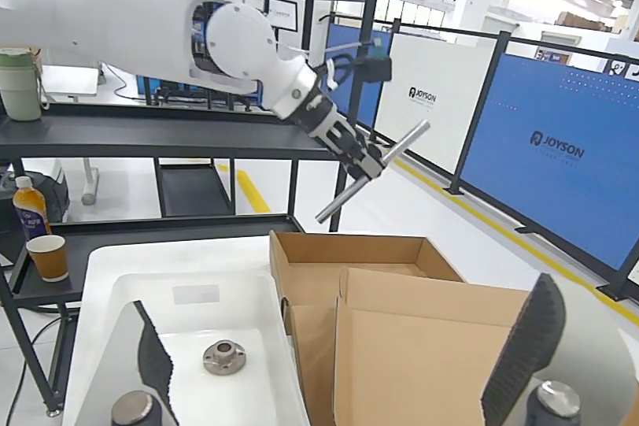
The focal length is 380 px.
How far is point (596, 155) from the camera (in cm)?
201.9
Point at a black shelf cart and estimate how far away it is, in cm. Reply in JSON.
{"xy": [97, 137], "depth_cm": 80.3}
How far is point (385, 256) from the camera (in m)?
0.774
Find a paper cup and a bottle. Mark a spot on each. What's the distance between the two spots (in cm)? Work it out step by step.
Paper cup: at (47, 250), depth ≈ 98.7 cm
Bottle: at (30, 203), depth ≈ 101.0 cm
Offset across the image ≈ 14.8 cm
Depth offset = 101.0 - 98.7 = 2.3 cm
Total distance = √(offset across the image² + depth offset²) = √(14.8² + 2.3²) = 15.0 cm
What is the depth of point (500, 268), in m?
1.999
